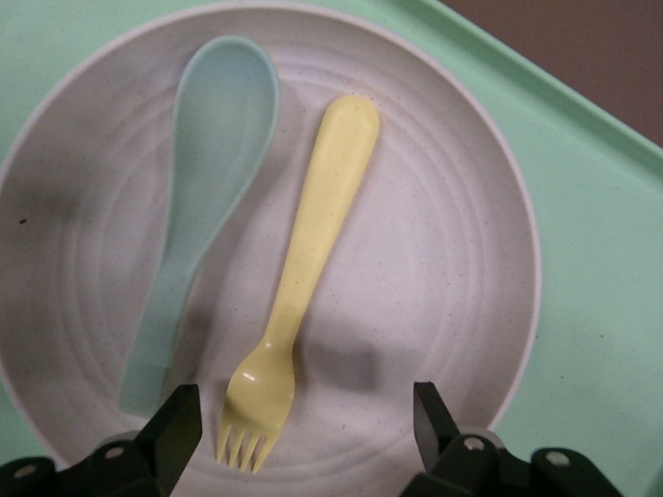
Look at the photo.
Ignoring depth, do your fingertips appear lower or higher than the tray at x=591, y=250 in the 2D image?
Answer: lower
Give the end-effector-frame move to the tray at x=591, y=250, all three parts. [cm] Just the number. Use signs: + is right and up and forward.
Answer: [+12.4, +5.8, +1.7]
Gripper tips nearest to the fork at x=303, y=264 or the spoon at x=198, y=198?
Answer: fork
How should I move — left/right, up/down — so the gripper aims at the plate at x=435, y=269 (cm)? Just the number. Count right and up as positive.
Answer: [+5.4, +5.0]
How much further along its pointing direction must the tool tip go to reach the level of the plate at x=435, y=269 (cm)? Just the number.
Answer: 1.1
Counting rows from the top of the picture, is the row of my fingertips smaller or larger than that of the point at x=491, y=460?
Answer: smaller
